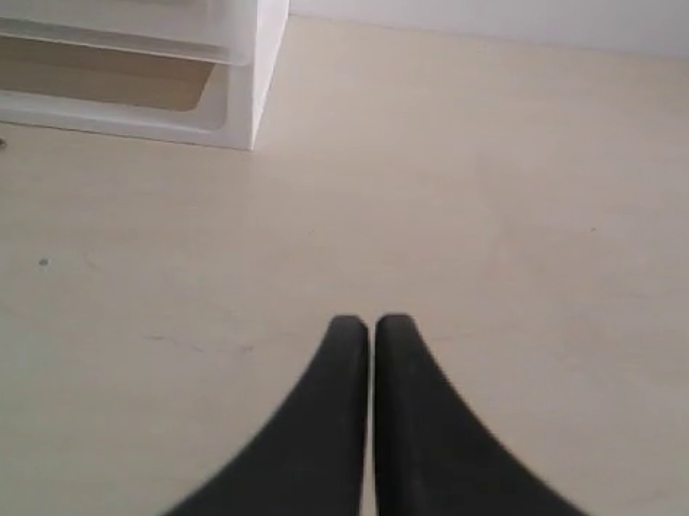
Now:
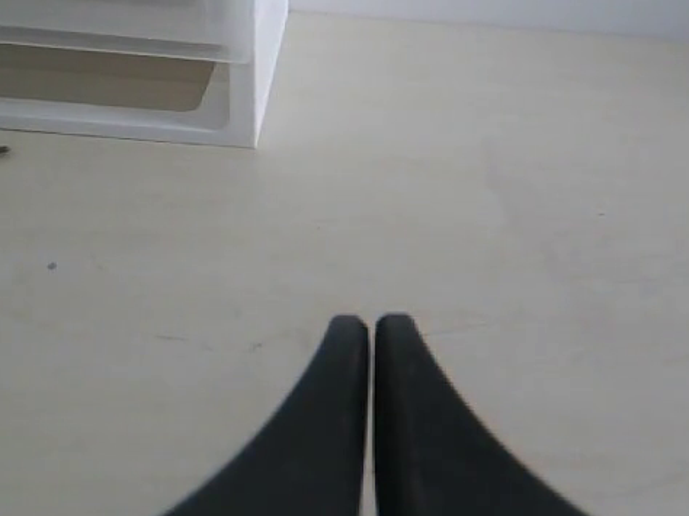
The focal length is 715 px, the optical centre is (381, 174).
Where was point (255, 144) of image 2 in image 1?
[251, 146]
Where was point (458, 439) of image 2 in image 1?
on the gripper
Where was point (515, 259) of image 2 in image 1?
[507, 271]
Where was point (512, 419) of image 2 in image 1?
[500, 431]
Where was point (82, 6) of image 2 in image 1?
[84, 1]
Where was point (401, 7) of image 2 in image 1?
[401, 16]
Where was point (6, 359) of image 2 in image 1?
out of view
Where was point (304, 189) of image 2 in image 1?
[299, 193]
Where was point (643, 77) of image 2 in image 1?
[638, 95]
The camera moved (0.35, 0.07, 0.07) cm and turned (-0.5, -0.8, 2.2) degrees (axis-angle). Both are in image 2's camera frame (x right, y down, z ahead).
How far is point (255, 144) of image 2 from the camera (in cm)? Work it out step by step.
Match in image 1: (251, 146)
Lens distortion: small
Without the rotation = (251, 146) rotated by (0.5, 0.8, -2.2) degrees = (260, 145)
Parallax in x = 260 - 255 = 5 px, too small to triangulate
Depth ≈ 47.5 cm
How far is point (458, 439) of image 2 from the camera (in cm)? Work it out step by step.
Match in image 1: it moves with the camera, so can't triangulate
Depth ≈ 8.0 cm
